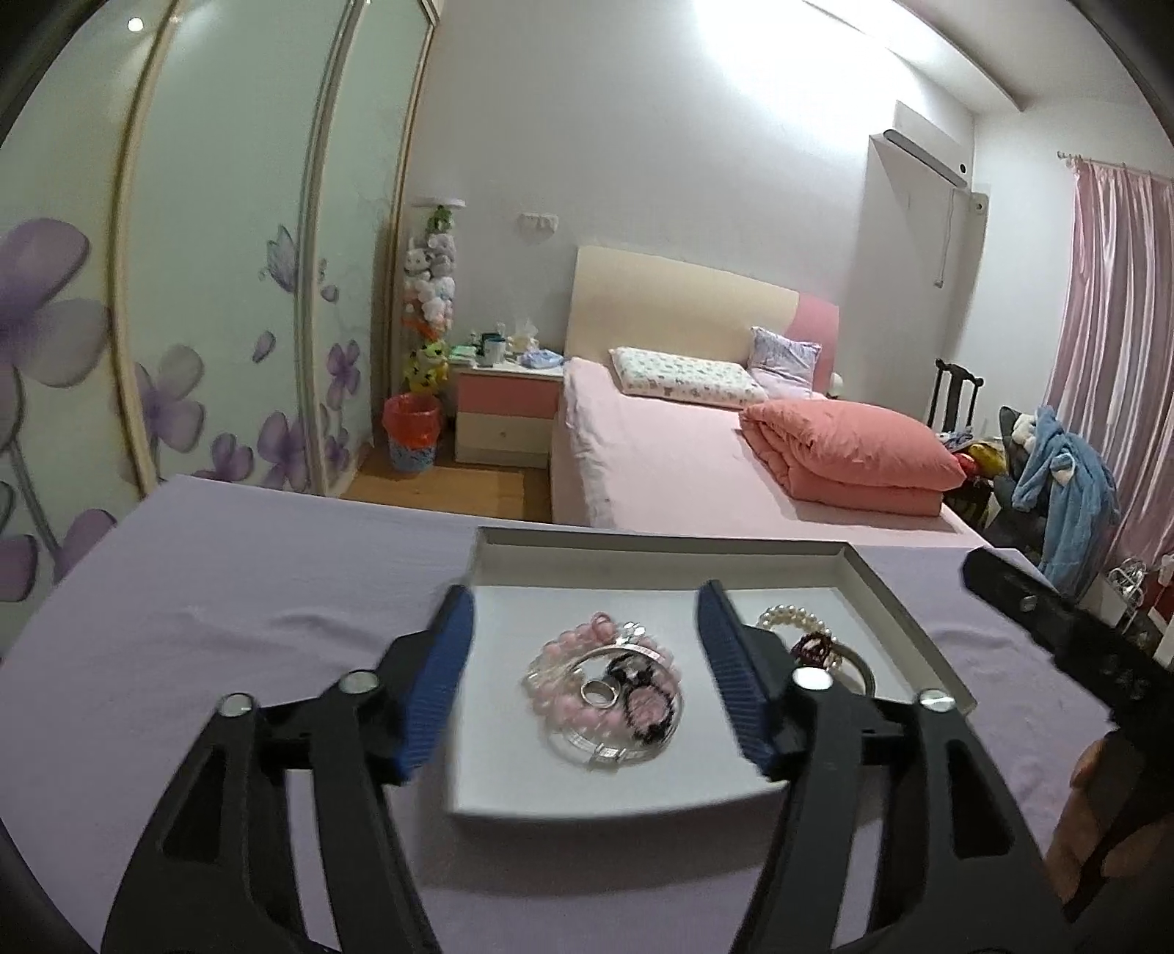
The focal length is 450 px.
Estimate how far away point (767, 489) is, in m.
1.24
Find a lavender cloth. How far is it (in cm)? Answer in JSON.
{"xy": [221, 588], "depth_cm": 24.3}
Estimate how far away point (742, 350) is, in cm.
215.2
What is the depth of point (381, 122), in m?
1.25
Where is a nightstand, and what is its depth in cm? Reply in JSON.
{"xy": [507, 405], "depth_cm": 190.9}
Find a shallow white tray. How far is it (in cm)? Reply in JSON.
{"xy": [536, 584], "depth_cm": 31.8}
